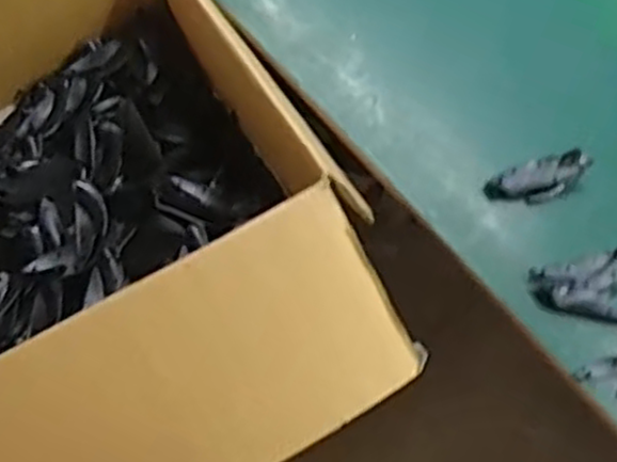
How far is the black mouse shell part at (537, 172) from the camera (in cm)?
76.9
